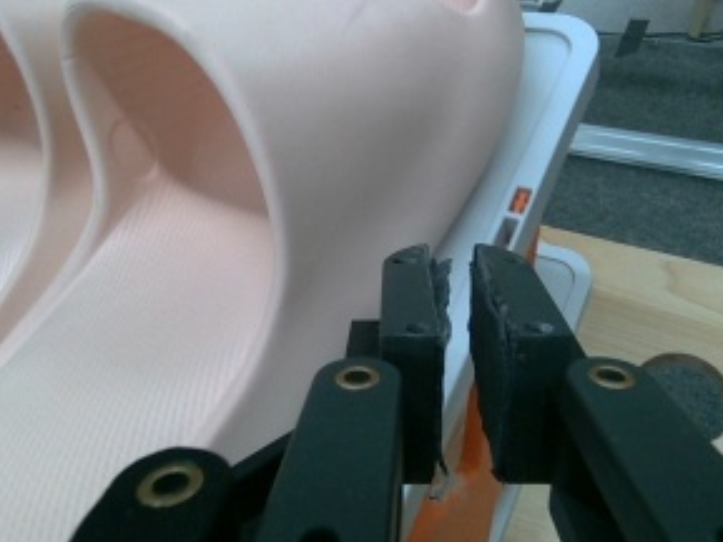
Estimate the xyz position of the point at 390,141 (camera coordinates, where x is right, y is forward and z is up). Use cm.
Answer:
(0.8, 14.8, 3.5)

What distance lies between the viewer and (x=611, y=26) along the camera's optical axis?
4.439ft

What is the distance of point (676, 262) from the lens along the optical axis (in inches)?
12.24

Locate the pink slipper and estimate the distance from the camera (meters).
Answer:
[192,214], 0.189 meters

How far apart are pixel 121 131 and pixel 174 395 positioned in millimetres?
84

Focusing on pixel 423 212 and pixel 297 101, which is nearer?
pixel 297 101

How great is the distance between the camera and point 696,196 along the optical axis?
101.9 cm

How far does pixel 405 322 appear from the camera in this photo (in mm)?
80

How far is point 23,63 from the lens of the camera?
0.536 ft

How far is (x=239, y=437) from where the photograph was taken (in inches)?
5.30

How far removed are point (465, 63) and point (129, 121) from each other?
10.7cm

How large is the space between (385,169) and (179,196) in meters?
0.080

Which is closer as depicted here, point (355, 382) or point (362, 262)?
point (355, 382)

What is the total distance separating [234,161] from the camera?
18.6cm

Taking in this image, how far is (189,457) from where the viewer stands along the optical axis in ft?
0.204

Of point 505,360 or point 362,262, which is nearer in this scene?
point 505,360

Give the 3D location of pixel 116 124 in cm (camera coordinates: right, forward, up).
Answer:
(-7.5, 17.5, 4.6)

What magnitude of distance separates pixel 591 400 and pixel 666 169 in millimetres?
1201
